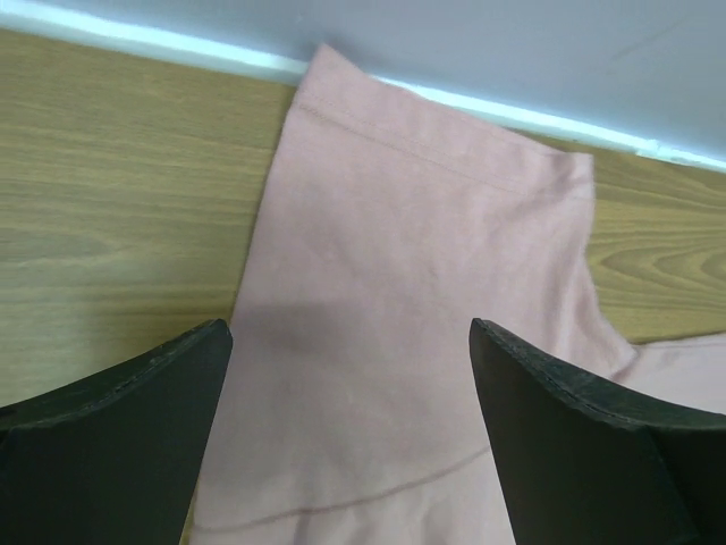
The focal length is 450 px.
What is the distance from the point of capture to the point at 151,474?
95mm

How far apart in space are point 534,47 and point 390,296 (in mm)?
116

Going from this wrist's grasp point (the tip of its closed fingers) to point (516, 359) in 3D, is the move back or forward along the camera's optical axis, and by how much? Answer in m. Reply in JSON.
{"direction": "back", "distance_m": 0.045}

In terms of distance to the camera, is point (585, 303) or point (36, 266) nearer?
point (36, 266)

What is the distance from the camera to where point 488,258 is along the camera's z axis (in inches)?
8.64

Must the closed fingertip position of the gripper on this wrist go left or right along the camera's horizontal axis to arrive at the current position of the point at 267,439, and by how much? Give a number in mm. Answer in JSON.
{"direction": "left", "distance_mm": 34}

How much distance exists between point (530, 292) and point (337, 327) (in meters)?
0.106

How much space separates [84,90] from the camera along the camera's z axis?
0.508ft

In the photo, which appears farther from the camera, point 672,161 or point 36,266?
point 672,161

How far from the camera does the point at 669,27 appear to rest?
160 mm

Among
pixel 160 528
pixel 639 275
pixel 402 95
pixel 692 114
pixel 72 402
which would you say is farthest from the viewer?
pixel 639 275

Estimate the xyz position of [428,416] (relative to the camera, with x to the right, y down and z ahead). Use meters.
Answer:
(0.029, 0.064, 0.206)

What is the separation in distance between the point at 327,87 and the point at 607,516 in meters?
0.177

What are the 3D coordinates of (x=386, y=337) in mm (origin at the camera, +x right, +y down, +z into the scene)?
(9, 26, 198)

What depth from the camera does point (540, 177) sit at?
23.3 centimetres

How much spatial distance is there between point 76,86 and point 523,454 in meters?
0.182

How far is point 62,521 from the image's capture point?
0.231 feet

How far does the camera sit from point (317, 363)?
186 mm

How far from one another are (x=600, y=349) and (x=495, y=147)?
128 millimetres

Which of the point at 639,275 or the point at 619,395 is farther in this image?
the point at 639,275

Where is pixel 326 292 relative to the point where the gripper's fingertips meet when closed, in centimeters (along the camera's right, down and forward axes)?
(-1.1, -1.1, 3.8)

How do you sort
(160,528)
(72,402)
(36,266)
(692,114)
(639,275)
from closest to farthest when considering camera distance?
(72,402)
(160,528)
(36,266)
(692,114)
(639,275)

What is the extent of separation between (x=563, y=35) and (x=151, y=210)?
16.6 centimetres

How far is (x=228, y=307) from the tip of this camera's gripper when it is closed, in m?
0.053

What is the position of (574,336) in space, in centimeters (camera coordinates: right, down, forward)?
(11.4, 3.1, 24.1)

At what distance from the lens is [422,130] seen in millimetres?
206

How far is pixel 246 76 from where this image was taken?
17.6cm
